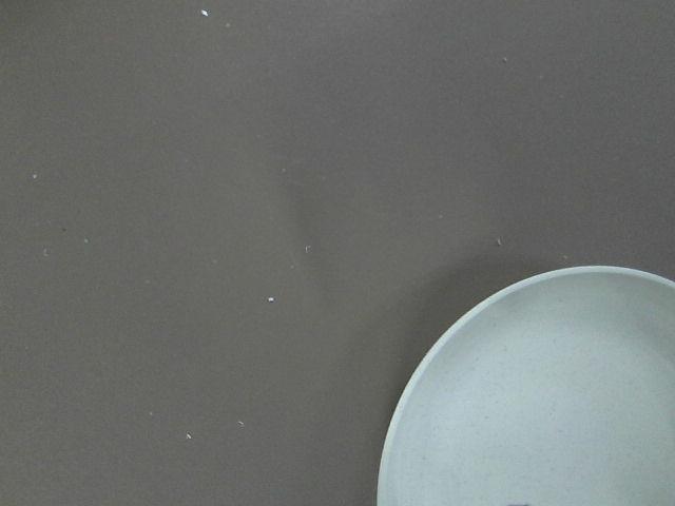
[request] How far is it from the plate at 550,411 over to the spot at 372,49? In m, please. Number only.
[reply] 0.193
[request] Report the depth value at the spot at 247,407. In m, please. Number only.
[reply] 0.223
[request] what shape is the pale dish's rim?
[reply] The rim is curved and looks round, though part of the dish is out of frame.
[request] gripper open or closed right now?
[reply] Can't tell, gripper isn't clearly visible
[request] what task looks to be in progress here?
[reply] No task is evident, there's just a pale dish on a brownish-grey surface with a few small specks.
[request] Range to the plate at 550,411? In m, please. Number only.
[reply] 0.235
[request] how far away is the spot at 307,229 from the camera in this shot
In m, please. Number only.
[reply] 0.228
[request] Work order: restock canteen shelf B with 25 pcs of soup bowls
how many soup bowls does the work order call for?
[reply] The work order calls for 25 pcs of soup bowls.
